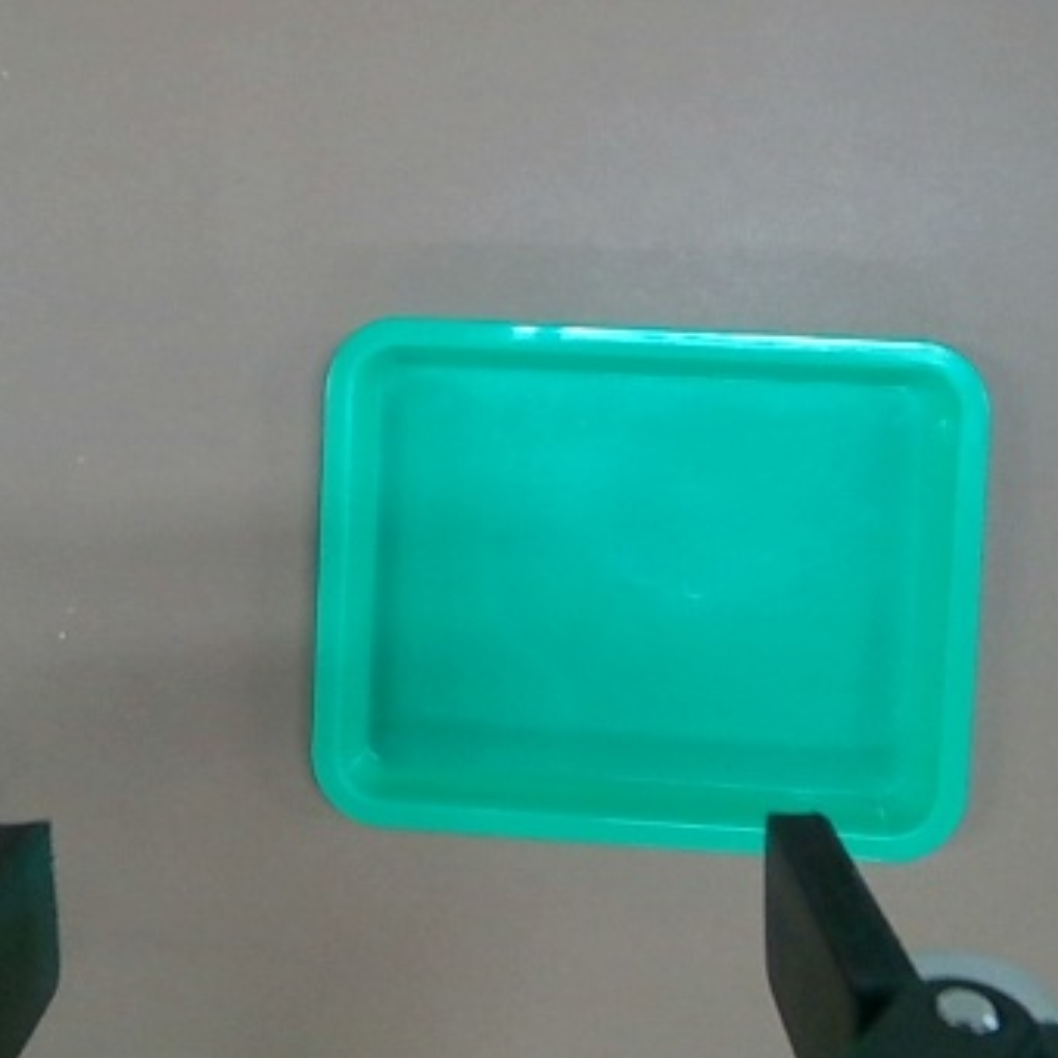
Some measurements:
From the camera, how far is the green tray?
635 millimetres
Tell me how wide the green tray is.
334 millimetres
